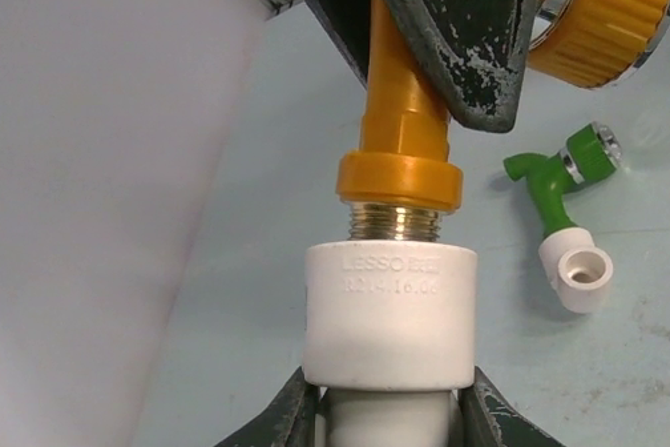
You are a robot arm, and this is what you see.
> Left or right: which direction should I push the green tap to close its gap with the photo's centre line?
left
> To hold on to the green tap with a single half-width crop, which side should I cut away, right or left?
left
